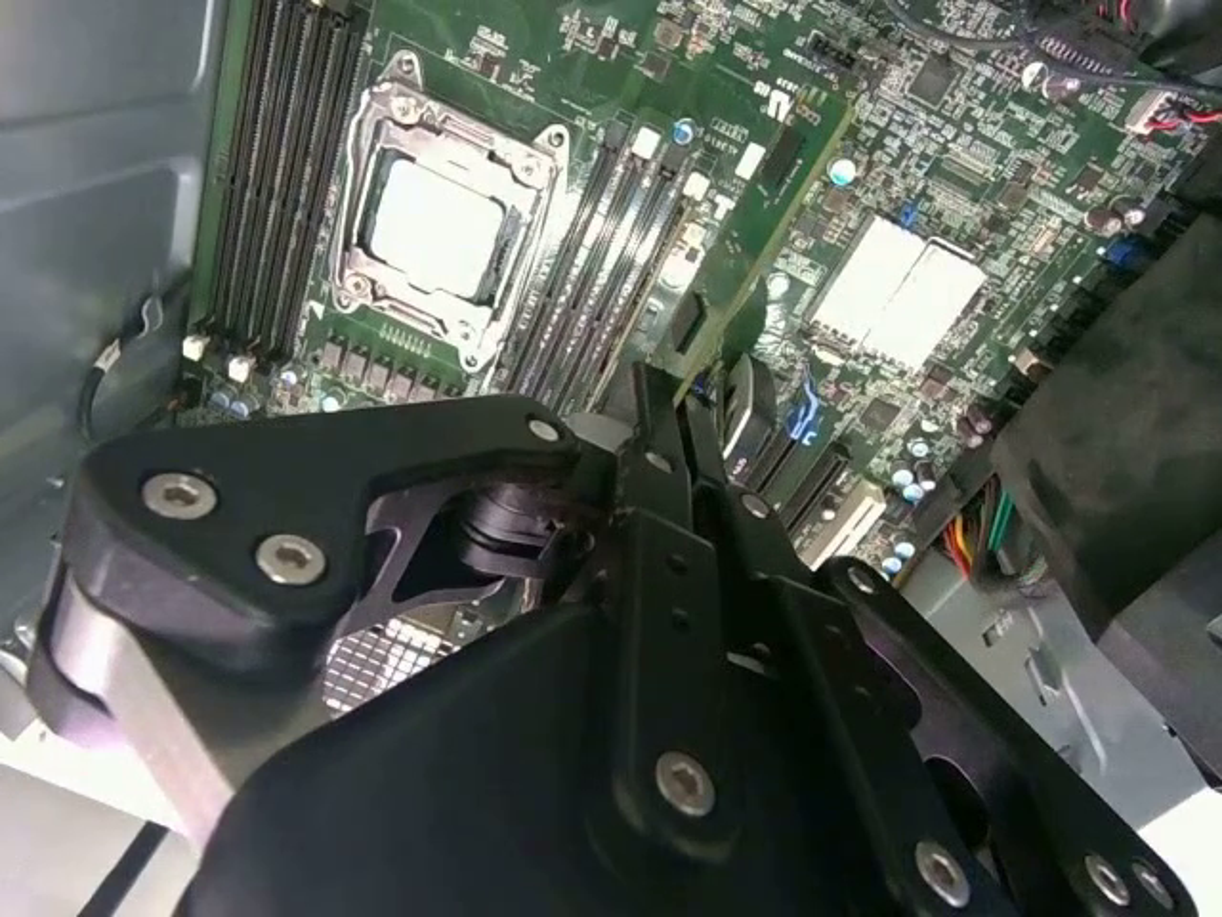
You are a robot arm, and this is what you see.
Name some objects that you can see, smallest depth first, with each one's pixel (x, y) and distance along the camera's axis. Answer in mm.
- black plastic cover: [1116, 461], 207 mm
- black memory slot: [604, 169], 260 mm
- black memory slot: [327, 132], 266 mm
- silver CPU socket: [442, 222], 273 mm
- black memory slot: [233, 214], 285 mm
- black memory slot: [592, 344], 294 mm
- black memory slot: [831, 463], 298 mm
- black memory slot: [537, 379], 306 mm

